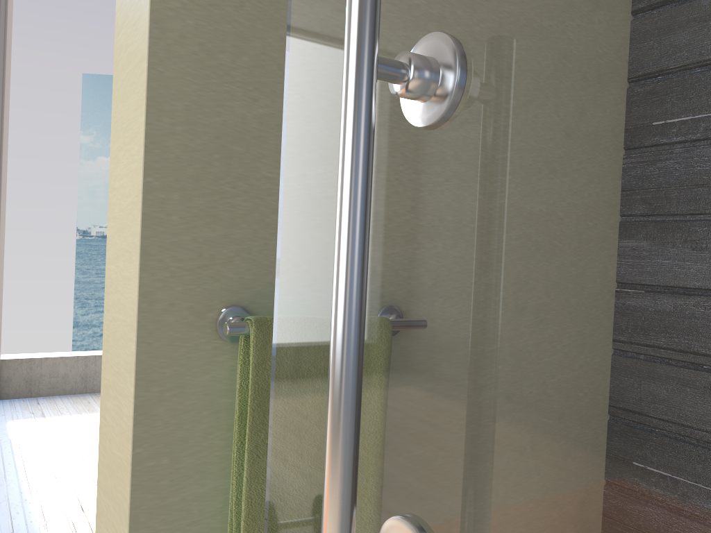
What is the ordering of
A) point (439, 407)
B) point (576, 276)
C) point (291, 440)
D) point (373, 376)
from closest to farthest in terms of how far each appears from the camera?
point (576, 276) → point (439, 407) → point (373, 376) → point (291, 440)

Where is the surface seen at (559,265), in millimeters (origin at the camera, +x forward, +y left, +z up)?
(235, -78, 0)

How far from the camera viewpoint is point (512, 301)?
0.84 ft

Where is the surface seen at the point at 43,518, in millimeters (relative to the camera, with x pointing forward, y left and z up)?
(2297, 1164, -942)

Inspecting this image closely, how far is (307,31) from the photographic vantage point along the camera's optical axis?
0.42 meters

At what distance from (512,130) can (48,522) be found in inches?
100

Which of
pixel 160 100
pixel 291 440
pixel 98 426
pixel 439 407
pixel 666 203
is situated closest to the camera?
pixel 666 203

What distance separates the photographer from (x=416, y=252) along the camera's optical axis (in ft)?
1.02

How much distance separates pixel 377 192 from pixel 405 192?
0.09ft

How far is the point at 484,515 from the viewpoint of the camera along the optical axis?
266 mm

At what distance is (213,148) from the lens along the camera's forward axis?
29.2 inches

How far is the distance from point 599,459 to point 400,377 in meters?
0.12

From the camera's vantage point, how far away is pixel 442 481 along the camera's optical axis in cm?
29

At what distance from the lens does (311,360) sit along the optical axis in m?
0.40

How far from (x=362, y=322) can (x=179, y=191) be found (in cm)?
50

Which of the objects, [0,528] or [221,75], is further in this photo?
[0,528]

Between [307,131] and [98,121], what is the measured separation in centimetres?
3562

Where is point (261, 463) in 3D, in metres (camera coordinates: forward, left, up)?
(0.72, 0.11, -0.23)

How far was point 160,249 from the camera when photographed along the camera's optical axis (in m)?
0.71

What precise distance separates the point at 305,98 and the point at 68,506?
98.5 inches

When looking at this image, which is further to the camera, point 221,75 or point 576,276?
point 221,75

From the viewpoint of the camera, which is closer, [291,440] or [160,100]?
[291,440]

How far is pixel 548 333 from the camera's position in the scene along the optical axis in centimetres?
24
